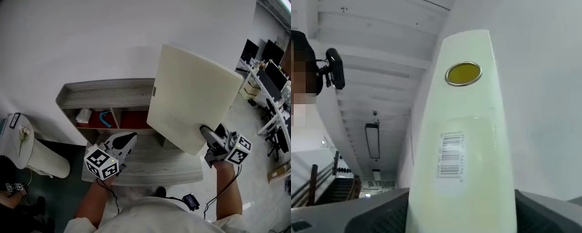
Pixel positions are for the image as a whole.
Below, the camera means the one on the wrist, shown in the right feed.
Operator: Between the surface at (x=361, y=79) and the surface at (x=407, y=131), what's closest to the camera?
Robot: The surface at (x=361, y=79)
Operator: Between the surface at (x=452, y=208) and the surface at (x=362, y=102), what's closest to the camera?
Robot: The surface at (x=452, y=208)
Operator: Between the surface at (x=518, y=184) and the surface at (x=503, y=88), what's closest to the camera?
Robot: The surface at (x=518, y=184)
